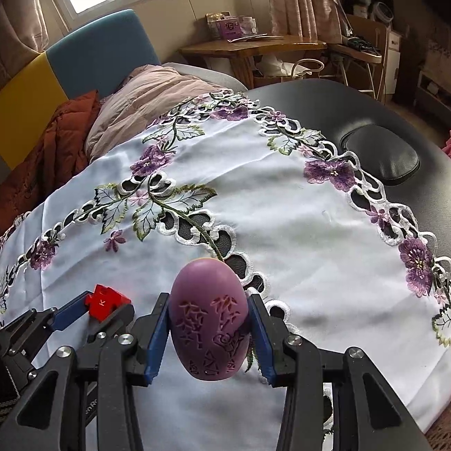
### I'm curious how wide the purple oval block at (209,319) is.
4.1 centimeters.

### Tell me the distance from the viewpoint to the purple oval block at (209,319).
9.9 centimeters.

